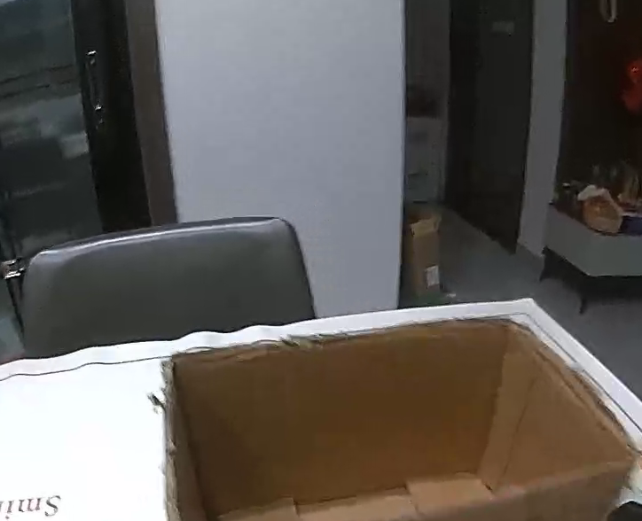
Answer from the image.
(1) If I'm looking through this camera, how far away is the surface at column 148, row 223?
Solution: 136 cm
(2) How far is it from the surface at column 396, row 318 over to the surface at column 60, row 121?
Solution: 107 cm
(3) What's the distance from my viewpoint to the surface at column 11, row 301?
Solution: 142 cm
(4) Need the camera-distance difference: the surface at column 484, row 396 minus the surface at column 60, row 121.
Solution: -90 cm
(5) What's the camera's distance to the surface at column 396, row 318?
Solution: 67 cm
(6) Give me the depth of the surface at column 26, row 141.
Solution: 127 cm
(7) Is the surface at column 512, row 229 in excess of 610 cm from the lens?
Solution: No
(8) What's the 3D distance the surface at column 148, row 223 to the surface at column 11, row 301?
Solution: 50 cm
